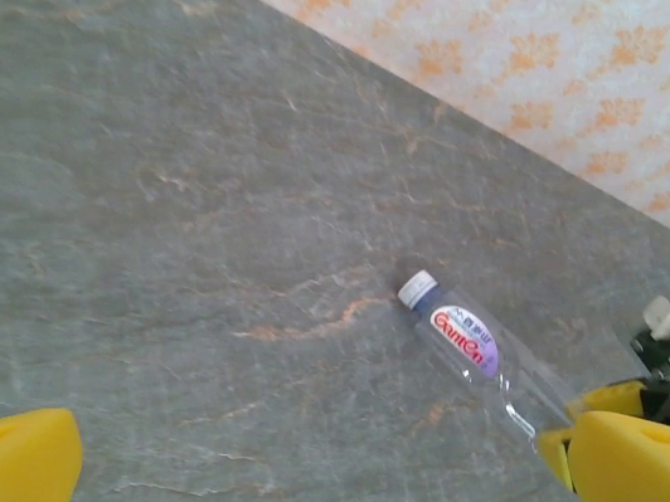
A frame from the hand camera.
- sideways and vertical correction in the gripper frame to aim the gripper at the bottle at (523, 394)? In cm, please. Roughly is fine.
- Go 15 cm to the right and 18 cm down.
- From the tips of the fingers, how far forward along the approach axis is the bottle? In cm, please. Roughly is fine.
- About 22 cm.
